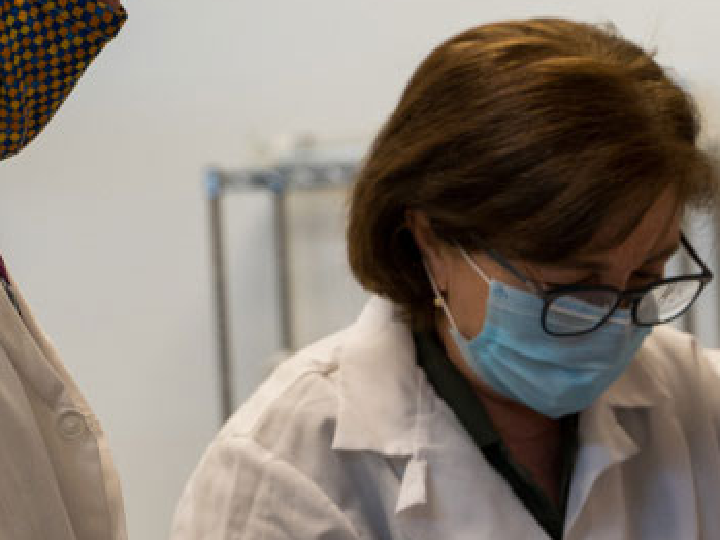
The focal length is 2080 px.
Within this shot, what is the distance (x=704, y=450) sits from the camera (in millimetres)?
1698

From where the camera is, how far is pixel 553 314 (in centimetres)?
153

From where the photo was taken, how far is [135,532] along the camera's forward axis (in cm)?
376

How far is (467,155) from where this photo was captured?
5.04 feet

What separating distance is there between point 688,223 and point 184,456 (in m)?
2.12

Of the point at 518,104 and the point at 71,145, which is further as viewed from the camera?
the point at 71,145

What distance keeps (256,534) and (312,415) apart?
11cm

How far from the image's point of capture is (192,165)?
3601mm

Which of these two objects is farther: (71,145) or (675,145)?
(71,145)

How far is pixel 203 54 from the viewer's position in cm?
358

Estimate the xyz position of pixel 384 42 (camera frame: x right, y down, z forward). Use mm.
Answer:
(41, -385, 3518)

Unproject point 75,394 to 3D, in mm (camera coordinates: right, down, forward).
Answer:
(-169, 74, 1233)

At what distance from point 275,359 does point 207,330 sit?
13 cm

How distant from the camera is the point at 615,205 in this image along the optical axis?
1.51 meters

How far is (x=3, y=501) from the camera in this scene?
1.11 m

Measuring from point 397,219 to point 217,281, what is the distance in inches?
75.7

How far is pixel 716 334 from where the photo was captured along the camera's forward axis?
3.40m

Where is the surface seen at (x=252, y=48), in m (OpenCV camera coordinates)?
(-0.18, -0.38, 3.56)

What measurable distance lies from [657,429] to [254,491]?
341mm

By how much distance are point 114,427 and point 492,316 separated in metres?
2.17

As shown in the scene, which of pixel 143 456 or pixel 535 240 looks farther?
pixel 143 456
